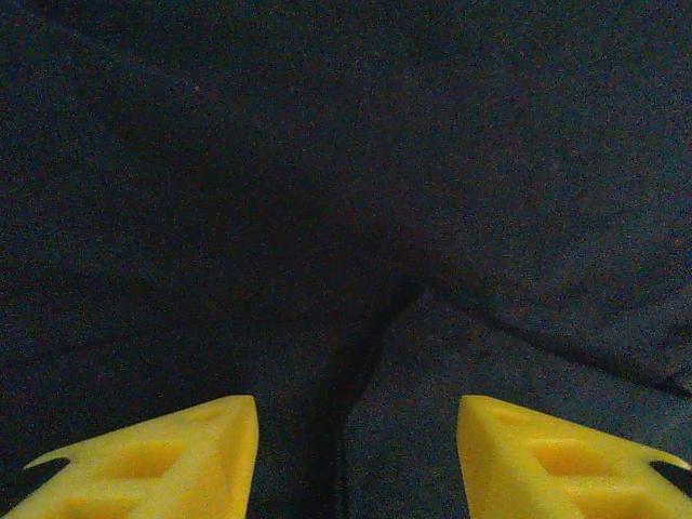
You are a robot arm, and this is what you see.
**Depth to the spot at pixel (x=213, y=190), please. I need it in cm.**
9.7 centimetres

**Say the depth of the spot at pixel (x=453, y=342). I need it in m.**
0.114 metres

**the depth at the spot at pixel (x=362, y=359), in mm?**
114 millimetres

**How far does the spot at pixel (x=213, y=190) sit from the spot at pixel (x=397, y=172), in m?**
0.043 metres

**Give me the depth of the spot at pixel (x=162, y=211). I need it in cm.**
9.7 centimetres

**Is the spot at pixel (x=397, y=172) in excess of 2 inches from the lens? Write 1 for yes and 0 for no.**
1

